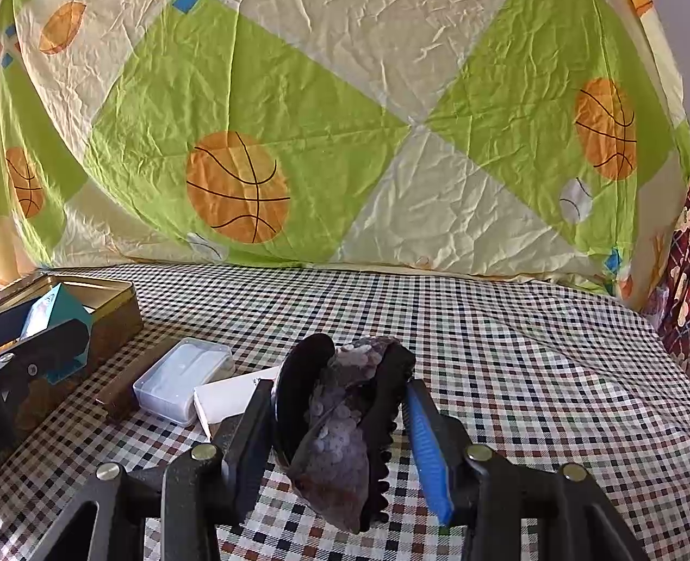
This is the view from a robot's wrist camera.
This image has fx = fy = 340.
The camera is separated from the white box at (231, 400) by 19.8 centimetres.
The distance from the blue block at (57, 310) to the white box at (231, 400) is 12.3 centimetres.
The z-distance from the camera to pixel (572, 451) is 17.3 centimetres.
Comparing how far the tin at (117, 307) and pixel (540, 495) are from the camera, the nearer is pixel (540, 495).
